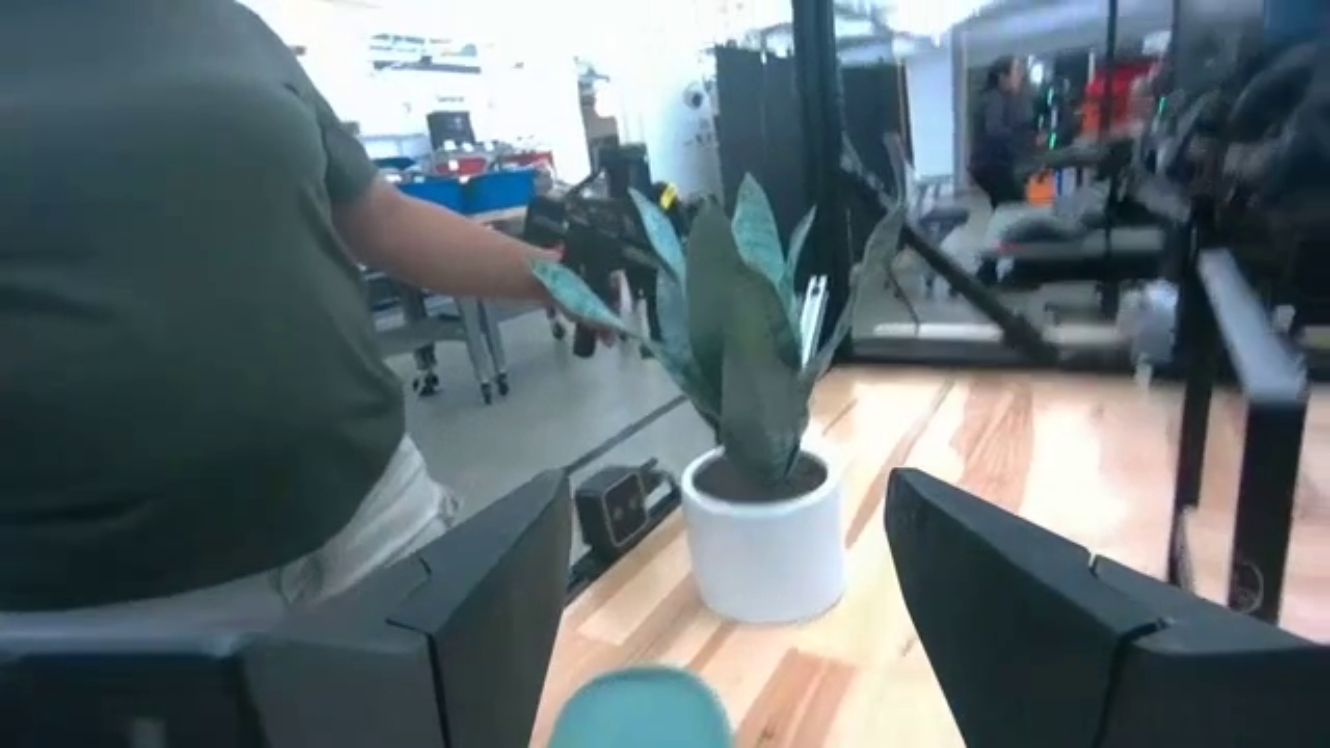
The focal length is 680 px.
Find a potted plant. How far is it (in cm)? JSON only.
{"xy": [732, 352], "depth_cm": 32.3}
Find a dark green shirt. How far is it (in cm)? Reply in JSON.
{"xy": [200, 393], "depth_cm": 40.8}
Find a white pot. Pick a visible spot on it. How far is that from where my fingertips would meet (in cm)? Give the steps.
Where the fingertips would meet: pixel (732, 492), depth ≈ 10.9 cm
White pot: pixel (763, 547), depth ≈ 36.5 cm
Forward = object depth - fingertip depth = 36.5 - 10.9 = 25.6 cm
Right of the fingertips ≈ 4.2 cm
Down from the fingertips ≈ 7.3 cm
Distance = √(forward² + right² + down²) = √(25.6² + 4.2² + 7.3²) = 26.9 cm
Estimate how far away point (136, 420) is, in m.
0.39
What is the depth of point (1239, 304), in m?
0.26
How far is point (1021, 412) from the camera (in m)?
0.61
